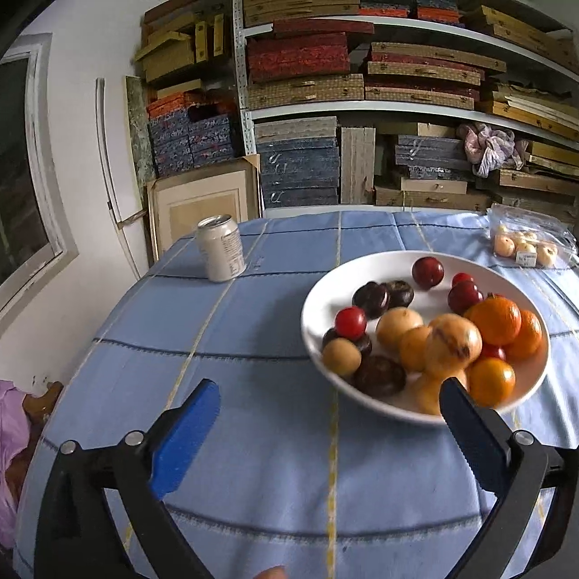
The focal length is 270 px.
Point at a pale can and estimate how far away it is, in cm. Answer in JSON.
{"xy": [218, 242], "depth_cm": 34.8}
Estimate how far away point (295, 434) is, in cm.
19.6
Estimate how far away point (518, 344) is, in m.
0.199
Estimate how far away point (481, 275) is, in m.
0.312
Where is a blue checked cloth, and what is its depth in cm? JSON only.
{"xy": [407, 503], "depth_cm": 14.5}
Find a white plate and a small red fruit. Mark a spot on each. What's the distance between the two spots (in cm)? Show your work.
White plate: at (332, 292), depth ≈ 30.8 cm
Small red fruit: at (350, 322), depth ≈ 22.4 cm
Gap across the image ≈ 3.1 cm
Depth gap = 30.8 - 22.4 = 8.4 cm
Total distance = √(gap across the image² + depth gap²) = √(3.1² + 8.4²) = 9.0 cm
